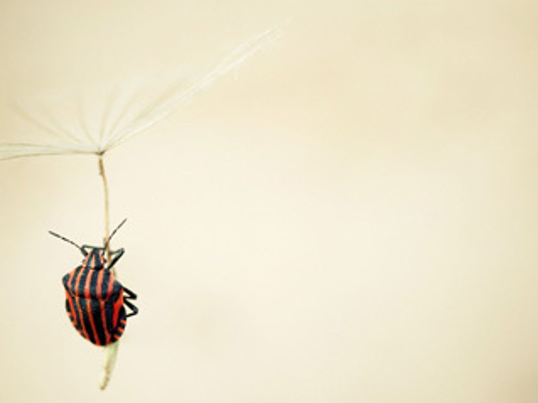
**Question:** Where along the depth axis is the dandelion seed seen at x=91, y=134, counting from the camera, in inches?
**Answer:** 2.2in.

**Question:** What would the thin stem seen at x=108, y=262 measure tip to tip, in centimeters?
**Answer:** 2.4cm.

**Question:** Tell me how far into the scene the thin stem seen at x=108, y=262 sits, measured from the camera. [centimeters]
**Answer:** 5.2cm.

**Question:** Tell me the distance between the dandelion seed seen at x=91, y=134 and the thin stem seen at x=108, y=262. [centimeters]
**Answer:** 1.3cm.

